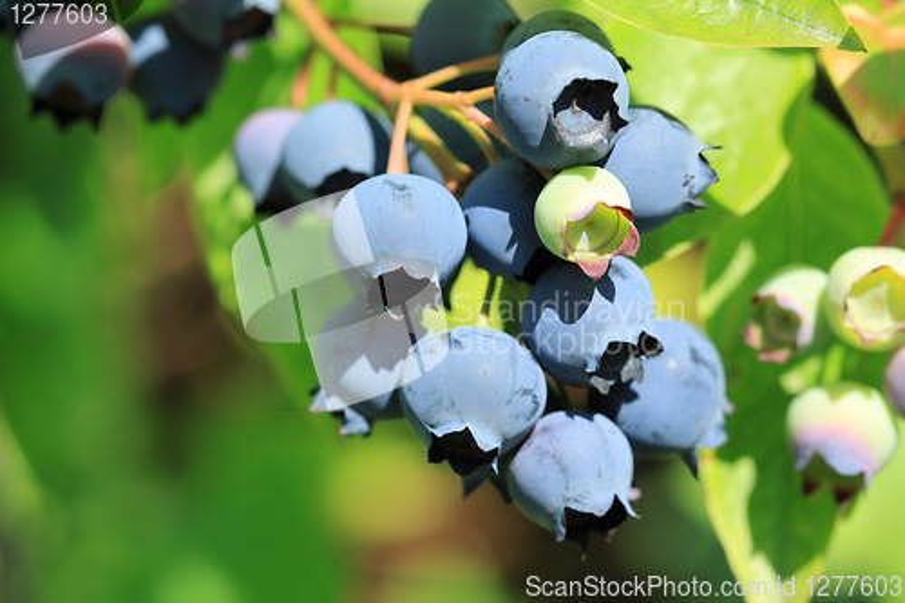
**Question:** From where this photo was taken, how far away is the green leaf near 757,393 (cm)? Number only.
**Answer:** 15.4

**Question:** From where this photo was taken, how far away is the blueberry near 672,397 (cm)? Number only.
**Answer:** 12.6

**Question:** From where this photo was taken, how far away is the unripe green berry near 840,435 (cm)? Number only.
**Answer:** 13.9

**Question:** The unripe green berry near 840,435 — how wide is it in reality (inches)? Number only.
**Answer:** 0.4

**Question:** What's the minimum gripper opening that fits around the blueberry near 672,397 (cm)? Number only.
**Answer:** 1.3

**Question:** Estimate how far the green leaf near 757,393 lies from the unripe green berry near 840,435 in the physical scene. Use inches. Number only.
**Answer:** 0.6

